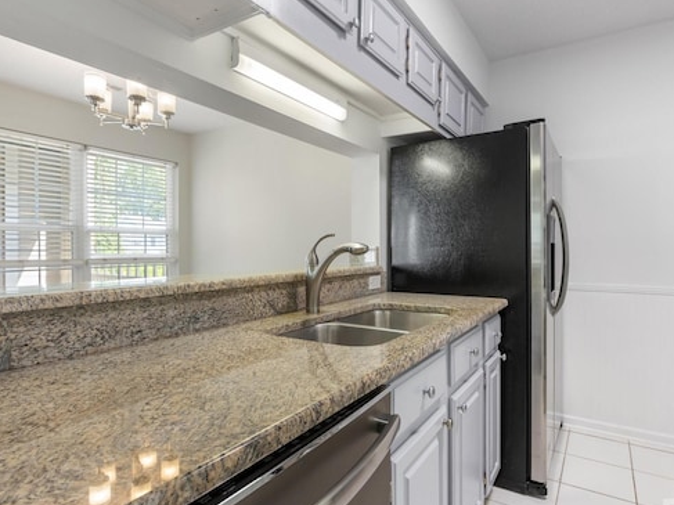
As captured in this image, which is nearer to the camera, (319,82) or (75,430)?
(75,430)

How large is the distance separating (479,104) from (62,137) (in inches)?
145

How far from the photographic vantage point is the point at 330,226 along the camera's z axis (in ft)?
11.9

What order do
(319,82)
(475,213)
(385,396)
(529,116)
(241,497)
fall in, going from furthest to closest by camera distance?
(529,116) → (475,213) → (319,82) → (385,396) → (241,497)

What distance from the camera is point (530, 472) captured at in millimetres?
1916

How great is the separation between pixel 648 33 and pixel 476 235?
1725mm

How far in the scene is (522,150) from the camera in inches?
75.2

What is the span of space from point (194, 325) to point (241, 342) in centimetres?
23

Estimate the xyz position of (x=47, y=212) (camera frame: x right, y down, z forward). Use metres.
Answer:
(-2.61, -0.37, 3.88)

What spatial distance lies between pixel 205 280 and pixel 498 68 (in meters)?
2.57

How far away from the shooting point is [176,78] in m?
1.24

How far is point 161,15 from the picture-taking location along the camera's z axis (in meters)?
1.10

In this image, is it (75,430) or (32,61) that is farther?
(32,61)

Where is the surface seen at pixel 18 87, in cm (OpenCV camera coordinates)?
(-266, -139, 360)

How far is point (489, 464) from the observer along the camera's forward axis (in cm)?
178

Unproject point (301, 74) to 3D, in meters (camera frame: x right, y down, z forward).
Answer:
(-0.13, -0.69, 1.58)

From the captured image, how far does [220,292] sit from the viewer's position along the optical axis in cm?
142

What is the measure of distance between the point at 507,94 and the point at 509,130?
107 cm

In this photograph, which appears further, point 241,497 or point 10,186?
point 10,186

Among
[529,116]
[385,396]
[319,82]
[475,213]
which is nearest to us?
[385,396]

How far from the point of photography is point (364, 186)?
2458mm

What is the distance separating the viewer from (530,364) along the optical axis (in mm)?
1901

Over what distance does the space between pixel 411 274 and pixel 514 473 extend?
1.11 meters
